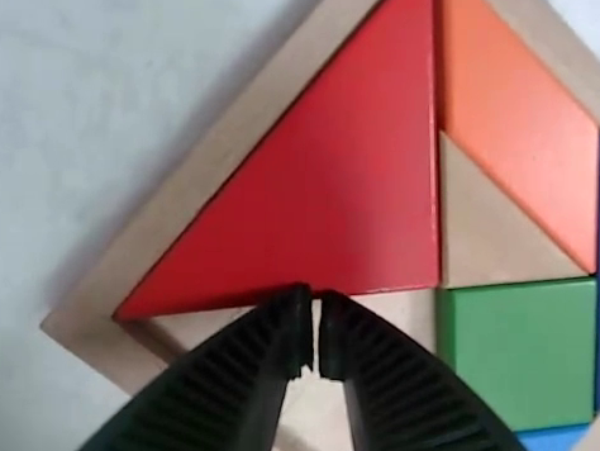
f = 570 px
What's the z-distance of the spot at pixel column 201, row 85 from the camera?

12.2 centimeters.

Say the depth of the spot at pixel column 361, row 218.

12.2 centimeters.

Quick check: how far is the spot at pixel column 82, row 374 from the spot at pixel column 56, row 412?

1.0 centimeters.

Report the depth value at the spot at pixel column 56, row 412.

12.7 centimeters.

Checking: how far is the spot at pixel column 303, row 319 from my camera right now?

11.5 centimeters.

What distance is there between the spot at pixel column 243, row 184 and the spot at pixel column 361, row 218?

2.6 centimeters.

